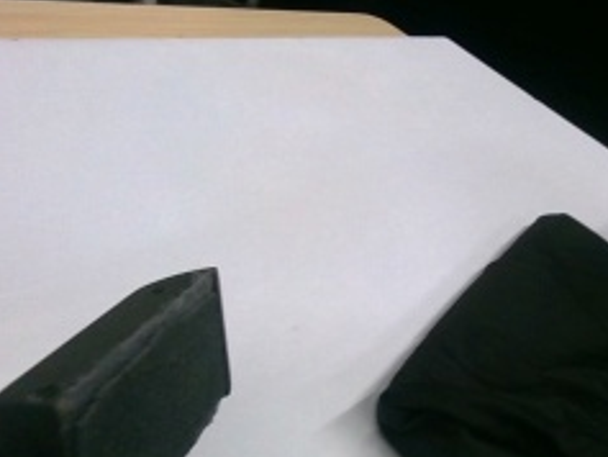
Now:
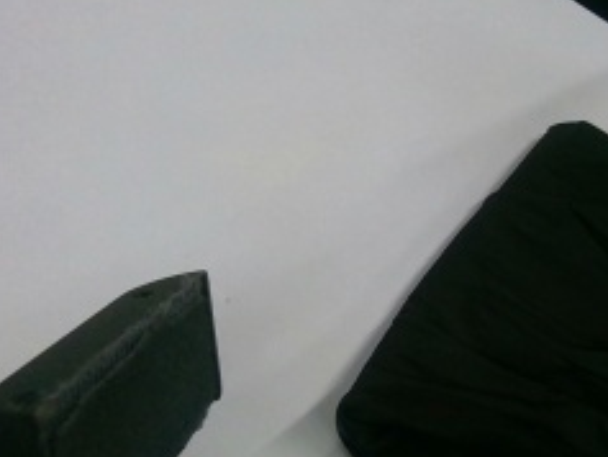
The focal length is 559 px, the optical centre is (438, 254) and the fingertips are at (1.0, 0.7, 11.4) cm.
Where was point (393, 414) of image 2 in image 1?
[425, 399]
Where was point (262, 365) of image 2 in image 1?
[318, 373]
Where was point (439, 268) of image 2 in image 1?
[453, 314]
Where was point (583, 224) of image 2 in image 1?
[562, 291]
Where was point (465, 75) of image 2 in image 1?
[473, 173]
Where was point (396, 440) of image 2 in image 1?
[422, 422]
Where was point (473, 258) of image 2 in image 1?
[477, 307]
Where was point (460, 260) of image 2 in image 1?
[467, 308]
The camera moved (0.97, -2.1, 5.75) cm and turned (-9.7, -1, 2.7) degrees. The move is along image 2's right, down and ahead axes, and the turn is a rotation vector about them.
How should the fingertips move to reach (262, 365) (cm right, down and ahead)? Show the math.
Match in image 1: (318, 373)
Lens distortion: small
With the camera's turn undone = (318, 373) rotated by (9.7, 1, -2.7) degrees = (334, 282)
Shift in y = 282 - 365 = -83 px
Pixels from centre = 282 - 254 = 28 px
Depth = (focal length · move down - pixels from centre · move ahead) / shift = (559 · (-2.1) - 28 · 5.75) / (-83) = (-1173.9 - 161) / (-83) = -1334.9 / (-83) = 16.1 cm
Right of the camera = (x - centre x) · depth / focal length = (262 - 438) · 16.1 / 559 = -5.1 cm
Down from the camera = (y - centre y) · depth / focal length = (365 - 254) · 16.1 / 559 = 3.2 cm
From the fingertips = (right, down, depth) - fingertips = (-5.1, 3.2, 16.1) - (1.0, 0.7, 11.4) = (-6.1, 2.5, 4.7) cm
Between the fingers? no
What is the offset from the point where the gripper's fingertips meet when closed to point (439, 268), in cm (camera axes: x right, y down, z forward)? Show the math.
Match in image 1: (453, 314)
Lens distortion: small
With the camera's turn undone = (453, 314) rotated by (9.7, 1, -2.7) degrees = (463, 218)
Shift in y = 218 - 268 = -50 px
Pixels from centre = 218 - 254 = -36 px
Depth = (focal length · move down - pixels from centre · move ahead) / shift = (559 · (-2.1) - (-36) · 5.75) / (-50) = (-1173.9 - (-207)) / (-50) = -966.9 / (-50) = 19.3 cm
Right of the camera = (x - centre x) · depth / focal length = (439 - 438) · 19.3 / 559 = 0.0 cm
Down from the camera = (y - centre y) · depth / focal length = (268 - 254) · 19.3 / 559 = 0.5 cm
From the fingertips = (right, down, depth) - fingertips = (0.0, 0.5, 19.3) - (1.0, 0.7, 11.4) = (-1.0, -0.2, 7.9) cm
Between the fingers? no
